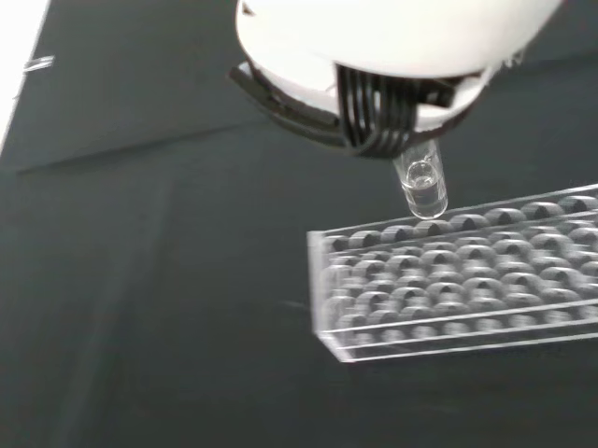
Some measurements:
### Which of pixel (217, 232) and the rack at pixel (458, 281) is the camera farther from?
Pixel (217, 232) sits farther back.

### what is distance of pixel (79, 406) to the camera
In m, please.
It's about 0.51 meters away.

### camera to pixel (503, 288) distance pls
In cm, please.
Its depth is about 44 centimeters.

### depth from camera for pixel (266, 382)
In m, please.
Somewhere near 0.47 meters.

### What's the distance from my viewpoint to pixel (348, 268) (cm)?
The depth is 48 centimeters.

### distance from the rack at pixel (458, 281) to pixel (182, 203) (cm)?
It's about 29 centimeters.

